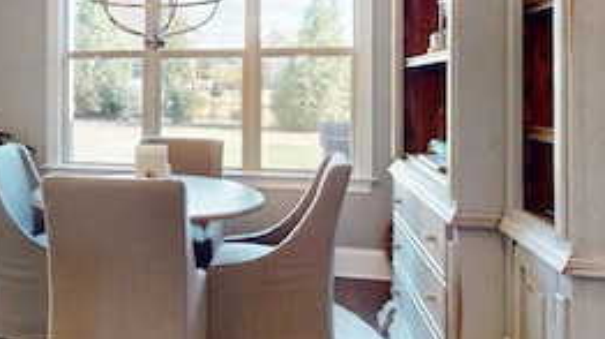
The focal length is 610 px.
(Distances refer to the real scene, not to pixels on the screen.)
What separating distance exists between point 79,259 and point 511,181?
1451mm

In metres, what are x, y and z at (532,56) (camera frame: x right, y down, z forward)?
(0.69, -0.38, 2.19)

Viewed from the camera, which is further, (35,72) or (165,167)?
(35,72)

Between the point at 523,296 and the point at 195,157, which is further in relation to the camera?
the point at 195,157

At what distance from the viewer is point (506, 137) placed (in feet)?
7.10

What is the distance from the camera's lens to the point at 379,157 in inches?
170

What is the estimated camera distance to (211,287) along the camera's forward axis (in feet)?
9.30

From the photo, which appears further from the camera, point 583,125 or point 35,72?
point 35,72

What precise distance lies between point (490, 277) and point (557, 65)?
800 millimetres

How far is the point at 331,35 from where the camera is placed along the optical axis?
14.0ft

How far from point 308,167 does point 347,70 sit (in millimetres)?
708

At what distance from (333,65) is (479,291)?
234cm

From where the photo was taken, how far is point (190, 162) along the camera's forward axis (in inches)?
148

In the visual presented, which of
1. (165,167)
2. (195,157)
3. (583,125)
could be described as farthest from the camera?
(195,157)

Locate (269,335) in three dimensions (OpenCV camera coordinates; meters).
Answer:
(-0.18, 0.72, 2.90)

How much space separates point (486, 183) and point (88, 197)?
1292 mm

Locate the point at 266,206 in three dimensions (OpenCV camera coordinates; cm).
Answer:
(-27, 24, 431)

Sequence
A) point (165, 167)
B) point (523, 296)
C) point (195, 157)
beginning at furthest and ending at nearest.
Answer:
1. point (195, 157)
2. point (165, 167)
3. point (523, 296)

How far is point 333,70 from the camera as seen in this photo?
4312 mm

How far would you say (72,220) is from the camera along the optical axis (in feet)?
6.89

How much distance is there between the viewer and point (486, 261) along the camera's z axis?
2.25 meters

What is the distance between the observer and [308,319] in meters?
2.89

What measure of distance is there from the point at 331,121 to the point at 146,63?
1345 millimetres
